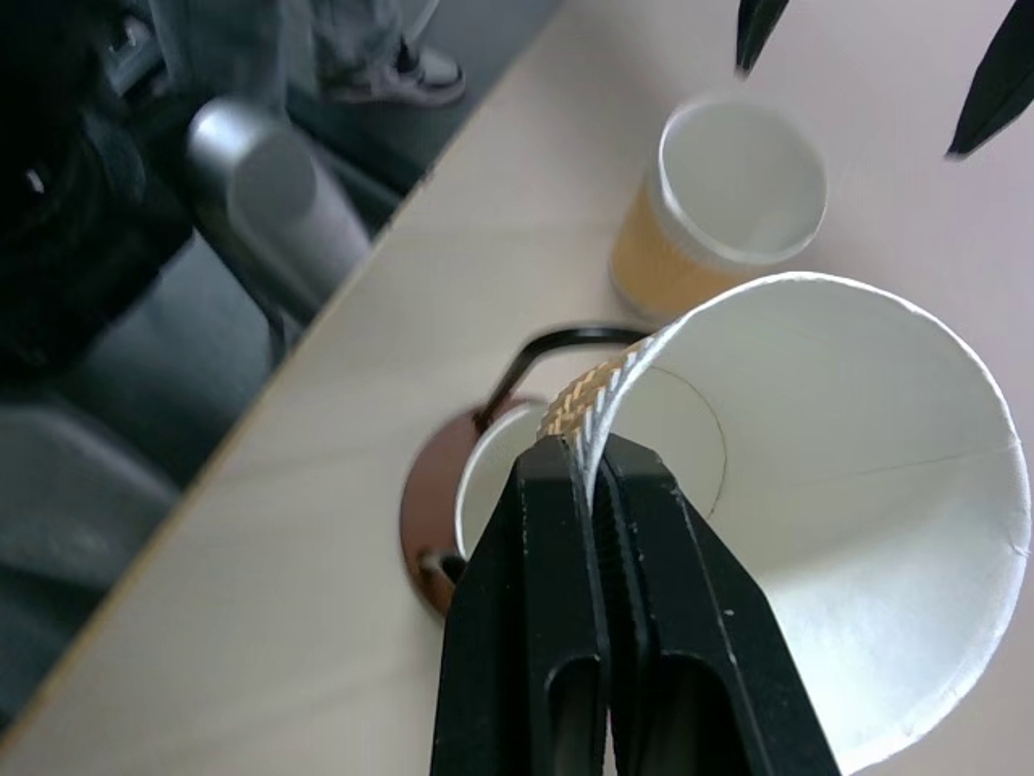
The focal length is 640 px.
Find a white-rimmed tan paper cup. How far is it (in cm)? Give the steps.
Location: (760, 194)
Edge pixels: (643, 184), (799, 251)
Size in pixels = sqrt((799 - 643)^2 + (251 - 184)^2) = 170 px
Actual size: about 6.7 cm
Distance = focal length * actual size / size in pixels = 640 * 6.7 / 170 = 25.2 cm
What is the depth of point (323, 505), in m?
0.266
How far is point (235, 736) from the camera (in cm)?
23.9
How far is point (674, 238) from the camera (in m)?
0.252
